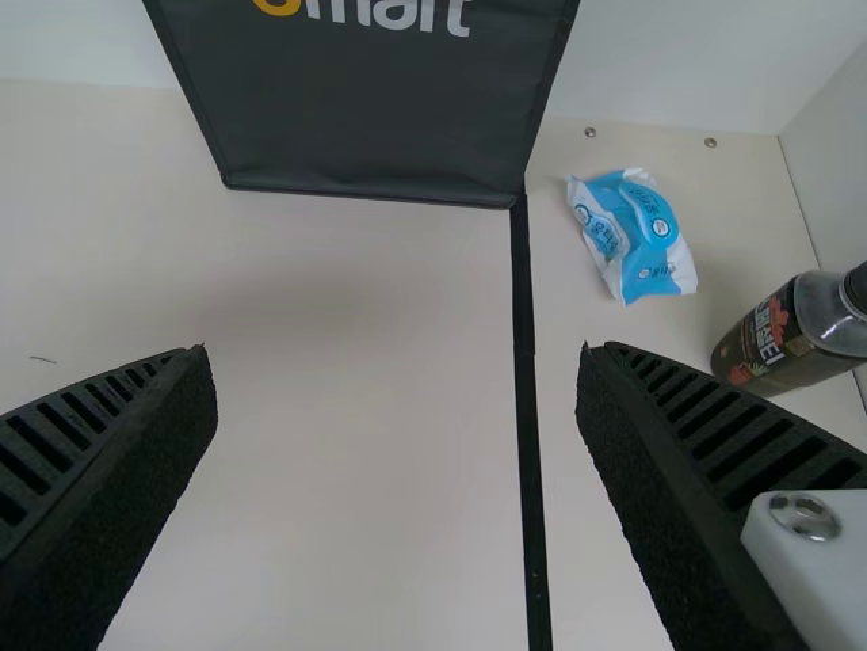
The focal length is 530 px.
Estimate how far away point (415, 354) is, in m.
0.464
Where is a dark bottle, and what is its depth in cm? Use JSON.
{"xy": [791, 337], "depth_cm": 37.7}
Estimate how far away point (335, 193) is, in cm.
52.6
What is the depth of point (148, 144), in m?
0.541
